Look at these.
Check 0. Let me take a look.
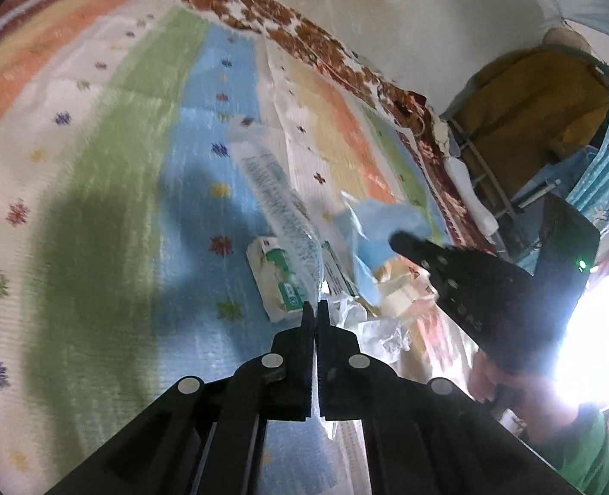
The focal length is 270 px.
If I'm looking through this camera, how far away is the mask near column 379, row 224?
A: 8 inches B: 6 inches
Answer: A
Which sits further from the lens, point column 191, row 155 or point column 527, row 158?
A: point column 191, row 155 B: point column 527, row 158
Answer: B
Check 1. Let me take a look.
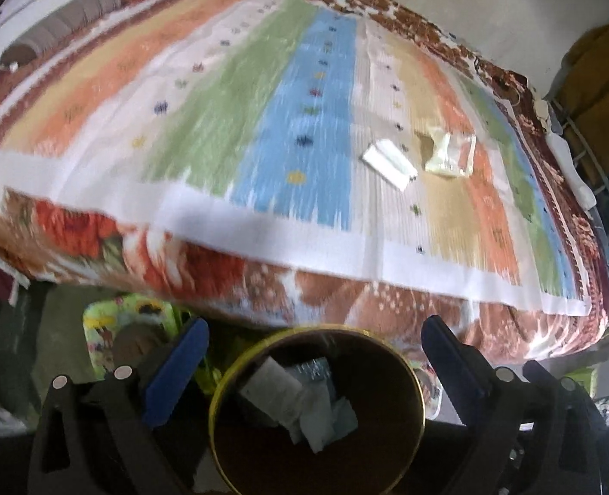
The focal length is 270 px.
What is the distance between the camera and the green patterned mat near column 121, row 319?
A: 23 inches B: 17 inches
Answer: B
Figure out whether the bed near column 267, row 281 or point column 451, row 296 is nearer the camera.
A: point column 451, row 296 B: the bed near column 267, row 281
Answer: B
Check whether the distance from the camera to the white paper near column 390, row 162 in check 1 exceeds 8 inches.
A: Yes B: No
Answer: A
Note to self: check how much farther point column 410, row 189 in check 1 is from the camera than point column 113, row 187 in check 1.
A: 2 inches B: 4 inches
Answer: B
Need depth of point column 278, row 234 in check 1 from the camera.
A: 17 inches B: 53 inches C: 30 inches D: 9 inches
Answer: D
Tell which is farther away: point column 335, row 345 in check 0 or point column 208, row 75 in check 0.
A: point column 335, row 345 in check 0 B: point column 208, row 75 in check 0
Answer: B
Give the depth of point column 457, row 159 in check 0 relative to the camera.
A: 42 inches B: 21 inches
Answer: A
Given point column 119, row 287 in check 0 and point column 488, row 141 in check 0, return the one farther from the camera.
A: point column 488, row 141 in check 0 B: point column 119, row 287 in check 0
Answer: A
